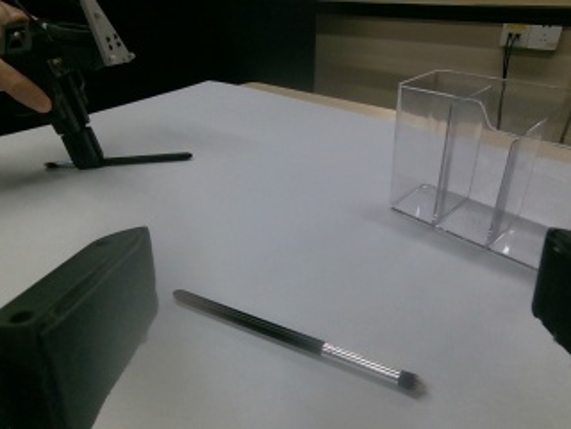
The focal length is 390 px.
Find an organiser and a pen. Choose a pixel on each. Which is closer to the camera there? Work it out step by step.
Organiser: pixel (507, 142), depth ≈ 22.8 cm
Pen: pixel (404, 379), depth ≈ 18.3 cm
Depths: 18.3 < 22.8
Answer: pen
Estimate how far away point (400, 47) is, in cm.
154.5
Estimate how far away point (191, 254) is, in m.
0.28
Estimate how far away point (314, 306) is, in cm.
23.1
